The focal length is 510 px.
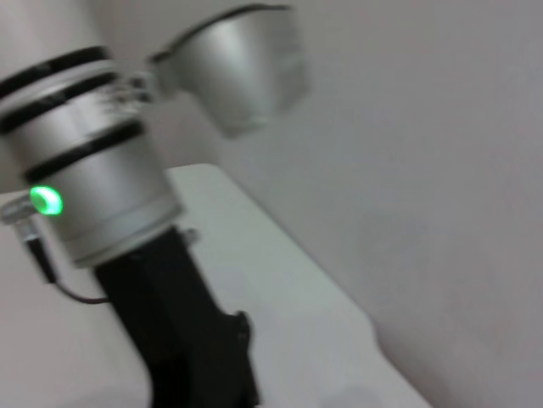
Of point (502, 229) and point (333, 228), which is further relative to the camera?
point (333, 228)

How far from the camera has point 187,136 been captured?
857mm

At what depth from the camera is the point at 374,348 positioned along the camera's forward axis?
0.54 metres

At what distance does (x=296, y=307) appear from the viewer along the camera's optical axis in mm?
571

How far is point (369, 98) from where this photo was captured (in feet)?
1.66

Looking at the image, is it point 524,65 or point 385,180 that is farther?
point 385,180

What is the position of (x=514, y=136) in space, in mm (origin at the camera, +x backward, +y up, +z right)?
(-393, 52, 180)

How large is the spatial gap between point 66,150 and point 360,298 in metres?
0.42

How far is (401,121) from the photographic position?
18.88 inches

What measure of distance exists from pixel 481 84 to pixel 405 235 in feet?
0.54

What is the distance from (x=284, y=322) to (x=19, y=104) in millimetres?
379

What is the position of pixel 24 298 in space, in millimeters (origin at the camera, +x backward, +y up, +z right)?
(-524, -94, -255)

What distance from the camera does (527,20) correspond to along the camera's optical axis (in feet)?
1.20

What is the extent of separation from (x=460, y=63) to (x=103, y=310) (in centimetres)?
40.9

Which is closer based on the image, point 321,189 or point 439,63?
point 439,63

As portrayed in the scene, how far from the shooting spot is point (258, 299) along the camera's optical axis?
0.57 m

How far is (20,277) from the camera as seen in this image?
21.51 inches

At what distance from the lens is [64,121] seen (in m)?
0.24

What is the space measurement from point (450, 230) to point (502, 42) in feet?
0.54

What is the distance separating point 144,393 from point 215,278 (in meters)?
0.16

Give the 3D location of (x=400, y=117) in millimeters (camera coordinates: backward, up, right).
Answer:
(-479, 81, 115)
